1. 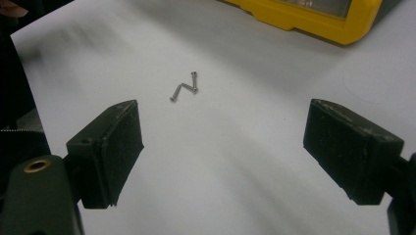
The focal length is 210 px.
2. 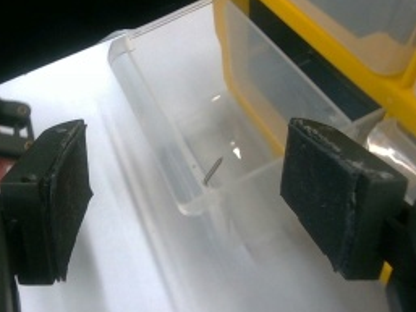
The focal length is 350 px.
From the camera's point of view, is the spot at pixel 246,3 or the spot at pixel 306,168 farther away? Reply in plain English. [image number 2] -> Between the spot at pixel 306,168 and the spot at pixel 246,3, the greater distance from the camera belongs to the spot at pixel 246,3.
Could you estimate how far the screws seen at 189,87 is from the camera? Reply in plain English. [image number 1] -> Relative to the camera, the screws seen at 189,87 sit at a depth of 0.232 metres.
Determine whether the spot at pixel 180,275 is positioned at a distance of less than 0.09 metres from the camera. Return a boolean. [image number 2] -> False
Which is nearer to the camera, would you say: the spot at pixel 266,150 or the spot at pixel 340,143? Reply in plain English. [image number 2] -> Of the spot at pixel 266,150 and the spot at pixel 340,143, the camera is closer to the spot at pixel 340,143.
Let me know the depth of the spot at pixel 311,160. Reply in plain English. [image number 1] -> The distance from the camera to the spot at pixel 311,160 is 0.158 metres.
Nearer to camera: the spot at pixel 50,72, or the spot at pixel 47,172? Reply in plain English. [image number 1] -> Looking at the spot at pixel 50,72 and the spot at pixel 47,172, what sits nearer the lens is the spot at pixel 47,172.
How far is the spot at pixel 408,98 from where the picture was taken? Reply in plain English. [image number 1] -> The estimated depth of the spot at pixel 408,98 from the camera is 0.169 metres.
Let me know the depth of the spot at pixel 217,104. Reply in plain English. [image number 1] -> The photo places the spot at pixel 217,104 at a depth of 0.212 metres.
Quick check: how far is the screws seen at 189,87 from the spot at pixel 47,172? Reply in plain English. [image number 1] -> A straight line from the screws seen at 189,87 to the spot at pixel 47,172 would be 0.179 metres long.
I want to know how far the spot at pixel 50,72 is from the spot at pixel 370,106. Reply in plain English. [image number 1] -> Going straight from the spot at pixel 50,72 to the spot at pixel 370,106 covers 0.406 metres.
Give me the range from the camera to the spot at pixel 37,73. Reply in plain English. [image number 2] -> The camera sees the spot at pixel 37,73 at a depth of 0.347 metres.
